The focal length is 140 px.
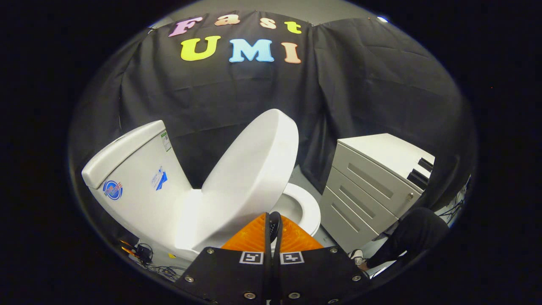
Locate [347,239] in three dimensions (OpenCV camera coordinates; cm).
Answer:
(33.0, 42.4, 45.6)

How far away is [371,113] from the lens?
2.348ft

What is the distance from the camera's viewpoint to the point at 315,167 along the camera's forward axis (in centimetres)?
138.3

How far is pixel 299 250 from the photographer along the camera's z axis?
0.08 m

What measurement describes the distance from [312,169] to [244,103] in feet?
3.25

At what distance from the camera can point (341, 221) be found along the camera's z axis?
0.50 m

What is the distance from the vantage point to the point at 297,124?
3.927 feet

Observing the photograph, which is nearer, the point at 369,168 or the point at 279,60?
the point at 369,168

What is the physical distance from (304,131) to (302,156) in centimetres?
29.6

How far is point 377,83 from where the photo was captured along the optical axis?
588mm

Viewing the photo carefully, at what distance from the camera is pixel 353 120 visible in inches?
33.95

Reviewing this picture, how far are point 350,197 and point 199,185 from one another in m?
1.09

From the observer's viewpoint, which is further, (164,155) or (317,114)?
(317,114)

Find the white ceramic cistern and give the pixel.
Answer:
(135, 178)

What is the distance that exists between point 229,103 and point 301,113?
2.047 ft

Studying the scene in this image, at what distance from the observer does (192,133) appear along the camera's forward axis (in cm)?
84.8

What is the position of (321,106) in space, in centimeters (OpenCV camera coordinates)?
(40.0, -50.8, 108.1)

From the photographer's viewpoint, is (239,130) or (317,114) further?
(317,114)
